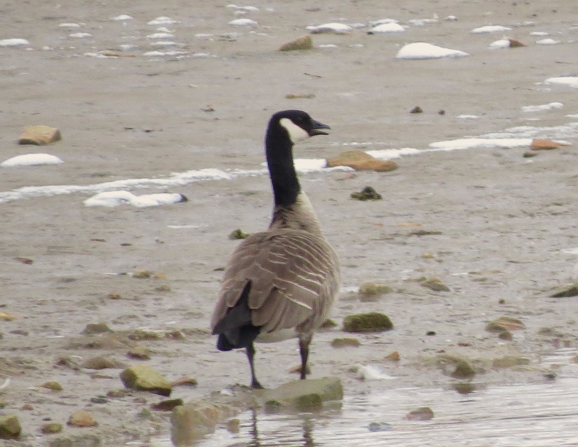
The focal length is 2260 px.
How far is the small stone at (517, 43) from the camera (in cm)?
3153.1
